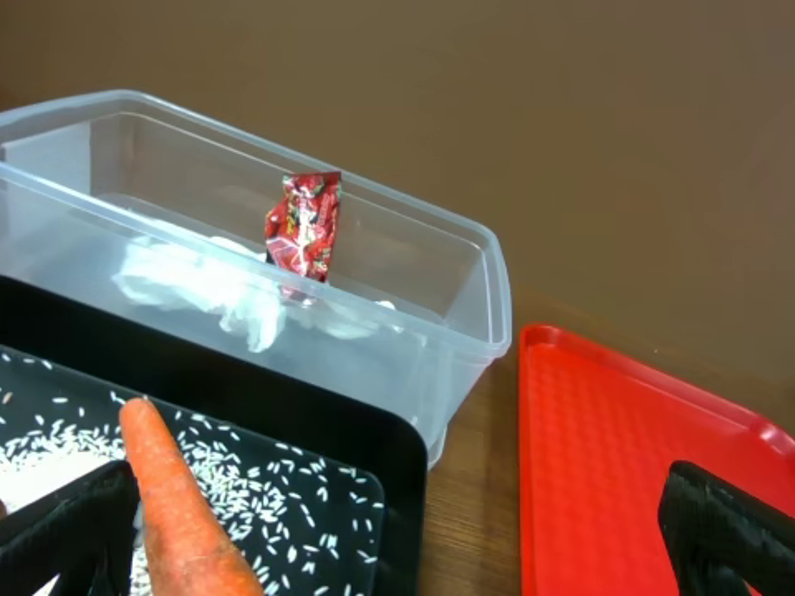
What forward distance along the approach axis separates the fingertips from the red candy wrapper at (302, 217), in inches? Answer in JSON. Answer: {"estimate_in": 13.0}
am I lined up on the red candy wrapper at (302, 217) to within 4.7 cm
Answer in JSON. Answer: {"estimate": false}
